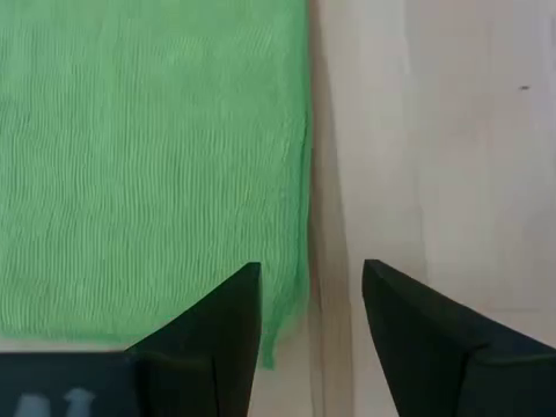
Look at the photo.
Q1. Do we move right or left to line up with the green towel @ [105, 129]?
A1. left

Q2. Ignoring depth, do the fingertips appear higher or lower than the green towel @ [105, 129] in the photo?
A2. lower

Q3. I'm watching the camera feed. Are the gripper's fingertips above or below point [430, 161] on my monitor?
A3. below

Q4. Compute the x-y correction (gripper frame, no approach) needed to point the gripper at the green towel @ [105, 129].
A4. 8.6 cm to the left; 3.3 cm up

